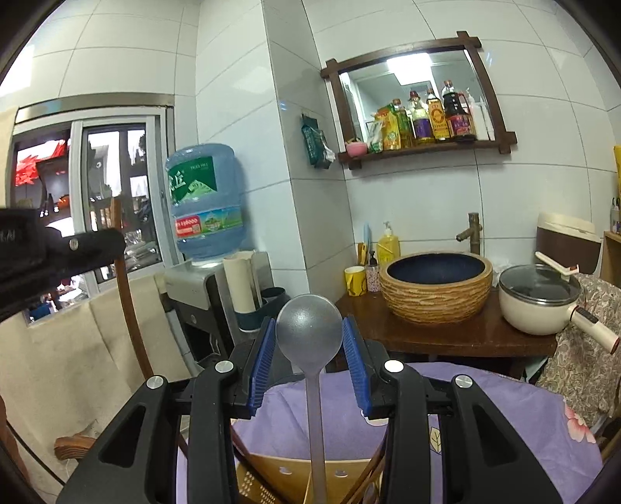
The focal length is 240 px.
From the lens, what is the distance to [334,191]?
37.46 inches

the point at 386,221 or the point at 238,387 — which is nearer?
the point at 238,387

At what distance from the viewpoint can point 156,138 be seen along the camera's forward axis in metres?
0.776

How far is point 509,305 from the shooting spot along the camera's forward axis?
1.490 feet

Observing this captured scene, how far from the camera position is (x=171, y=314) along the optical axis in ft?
2.762

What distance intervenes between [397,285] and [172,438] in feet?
2.078

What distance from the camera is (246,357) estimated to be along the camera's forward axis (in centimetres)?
8.9

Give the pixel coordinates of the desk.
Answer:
(530,426)

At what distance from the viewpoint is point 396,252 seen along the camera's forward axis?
95.8 cm

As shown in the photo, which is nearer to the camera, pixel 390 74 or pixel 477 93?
pixel 477 93

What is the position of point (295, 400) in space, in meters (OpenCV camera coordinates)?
(-0.031, 0.285, 0.428)

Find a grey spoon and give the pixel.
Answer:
[309,332]

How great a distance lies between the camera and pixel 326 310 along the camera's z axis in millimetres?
125

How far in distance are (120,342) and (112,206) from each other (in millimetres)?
860

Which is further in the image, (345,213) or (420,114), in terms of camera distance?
(345,213)

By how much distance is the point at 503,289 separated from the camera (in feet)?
1.571

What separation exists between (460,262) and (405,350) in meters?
0.407

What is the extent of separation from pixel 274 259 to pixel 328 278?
21.6 centimetres

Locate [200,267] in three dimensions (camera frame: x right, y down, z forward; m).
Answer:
(-0.363, 0.020, 0.731)
